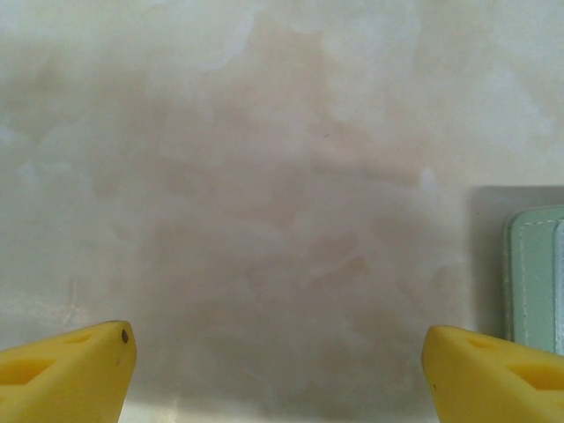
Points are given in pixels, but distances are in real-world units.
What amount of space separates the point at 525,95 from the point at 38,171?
145 mm

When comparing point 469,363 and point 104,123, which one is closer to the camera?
point 469,363

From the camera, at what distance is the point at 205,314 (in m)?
0.105

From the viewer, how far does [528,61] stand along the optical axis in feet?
0.313

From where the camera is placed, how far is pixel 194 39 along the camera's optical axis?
0.101 meters

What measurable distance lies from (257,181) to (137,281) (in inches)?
1.90

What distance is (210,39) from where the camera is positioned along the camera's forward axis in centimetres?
10.1

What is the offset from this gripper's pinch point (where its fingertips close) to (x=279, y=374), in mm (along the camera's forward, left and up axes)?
(11, 0, -14)

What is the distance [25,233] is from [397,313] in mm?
117

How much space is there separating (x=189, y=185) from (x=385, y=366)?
79 millimetres

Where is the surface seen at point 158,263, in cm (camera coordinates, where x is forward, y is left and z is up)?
(10.5, 3.6, -1.5)

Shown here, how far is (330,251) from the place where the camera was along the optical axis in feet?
0.334

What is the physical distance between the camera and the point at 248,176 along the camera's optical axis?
4.02 inches

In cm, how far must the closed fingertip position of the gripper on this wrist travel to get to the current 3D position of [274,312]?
1.1

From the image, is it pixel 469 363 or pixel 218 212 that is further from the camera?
pixel 218 212

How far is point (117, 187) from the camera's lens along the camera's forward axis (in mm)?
105

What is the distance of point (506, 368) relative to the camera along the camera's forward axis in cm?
6.7

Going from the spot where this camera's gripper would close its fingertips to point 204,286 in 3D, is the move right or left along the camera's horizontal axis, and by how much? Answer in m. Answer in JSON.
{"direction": "left", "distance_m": 0.022}

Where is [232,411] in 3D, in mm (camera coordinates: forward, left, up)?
(106, 14, -61)

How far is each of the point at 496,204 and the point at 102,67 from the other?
123 mm

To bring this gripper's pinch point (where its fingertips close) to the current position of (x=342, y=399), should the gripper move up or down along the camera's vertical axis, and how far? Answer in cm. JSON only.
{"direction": "down", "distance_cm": 2.1}

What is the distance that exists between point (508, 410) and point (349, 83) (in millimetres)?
84

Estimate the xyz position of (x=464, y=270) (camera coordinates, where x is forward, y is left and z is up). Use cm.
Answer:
(9.9, -5.4, -1.6)

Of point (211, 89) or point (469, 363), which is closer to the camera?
point (469, 363)

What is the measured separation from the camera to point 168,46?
0.102m
